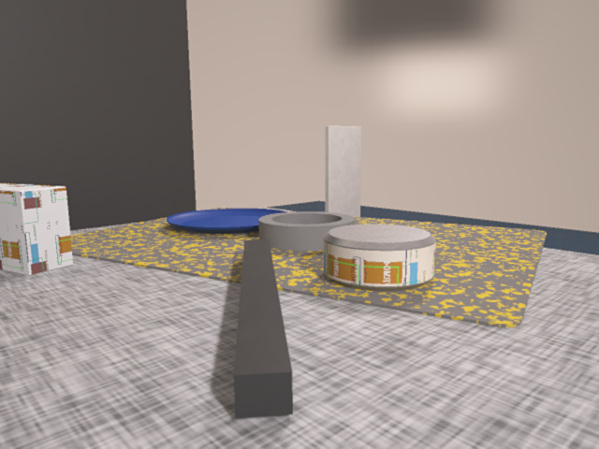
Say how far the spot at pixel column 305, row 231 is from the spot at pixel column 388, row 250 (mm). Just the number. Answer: 146
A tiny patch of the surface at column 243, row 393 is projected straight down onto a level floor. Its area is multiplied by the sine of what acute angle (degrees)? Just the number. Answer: 0
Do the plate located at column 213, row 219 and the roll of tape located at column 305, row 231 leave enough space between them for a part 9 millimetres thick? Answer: No
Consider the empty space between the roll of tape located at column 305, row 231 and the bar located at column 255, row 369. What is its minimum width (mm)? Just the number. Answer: 37
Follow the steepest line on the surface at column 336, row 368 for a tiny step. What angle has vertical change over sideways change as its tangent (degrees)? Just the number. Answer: 0
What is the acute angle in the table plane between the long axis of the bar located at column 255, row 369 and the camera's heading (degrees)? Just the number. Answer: 6
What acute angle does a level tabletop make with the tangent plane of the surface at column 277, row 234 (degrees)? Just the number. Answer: 90
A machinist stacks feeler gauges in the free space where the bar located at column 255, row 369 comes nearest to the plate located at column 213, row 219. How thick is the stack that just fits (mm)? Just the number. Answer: 105
